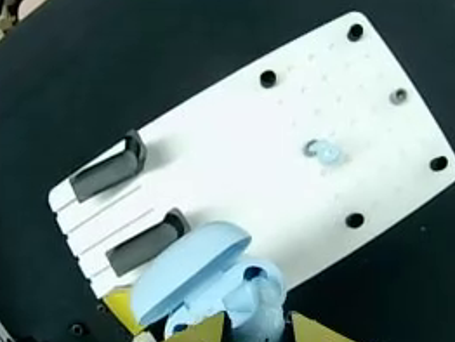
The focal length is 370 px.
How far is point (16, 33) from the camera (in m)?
0.290
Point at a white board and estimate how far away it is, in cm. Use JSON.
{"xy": [230, 158], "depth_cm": 26.5}
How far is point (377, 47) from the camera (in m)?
0.270
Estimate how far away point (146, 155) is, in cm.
26.7
